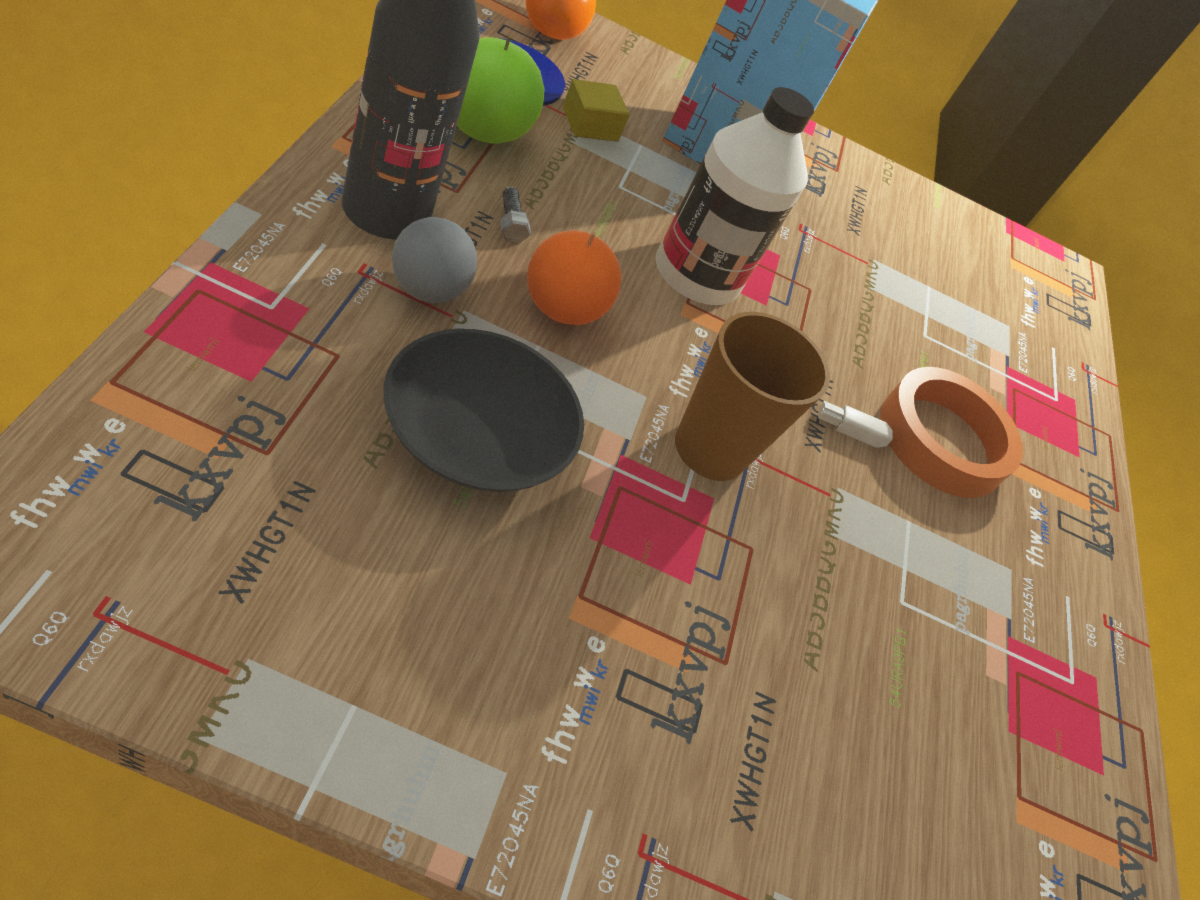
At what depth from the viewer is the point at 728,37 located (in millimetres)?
758

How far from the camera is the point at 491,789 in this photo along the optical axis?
1.498ft

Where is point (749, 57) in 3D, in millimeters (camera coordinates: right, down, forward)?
(115, -301, 762)

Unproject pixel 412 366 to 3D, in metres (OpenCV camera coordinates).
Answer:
(-0.108, -0.048, 0.571)

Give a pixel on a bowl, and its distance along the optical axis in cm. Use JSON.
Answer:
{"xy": [483, 410], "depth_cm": 58.7}

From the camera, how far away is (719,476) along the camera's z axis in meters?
0.617

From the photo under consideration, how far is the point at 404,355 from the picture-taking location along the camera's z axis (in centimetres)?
56.2

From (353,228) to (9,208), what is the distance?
1.060 metres

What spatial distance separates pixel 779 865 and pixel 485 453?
0.871ft

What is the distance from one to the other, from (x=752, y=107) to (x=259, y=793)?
614mm

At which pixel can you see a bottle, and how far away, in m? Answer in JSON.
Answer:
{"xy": [737, 201], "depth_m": 0.657}

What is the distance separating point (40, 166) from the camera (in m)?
1.496

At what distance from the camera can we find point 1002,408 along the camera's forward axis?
729 mm

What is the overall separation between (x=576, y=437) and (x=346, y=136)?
0.302 metres

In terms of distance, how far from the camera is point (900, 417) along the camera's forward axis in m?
0.688

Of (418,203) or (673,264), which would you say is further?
(673,264)

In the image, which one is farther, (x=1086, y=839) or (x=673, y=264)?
(x=673, y=264)

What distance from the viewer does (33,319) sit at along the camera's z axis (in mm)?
1330

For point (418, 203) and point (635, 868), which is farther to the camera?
point (418, 203)
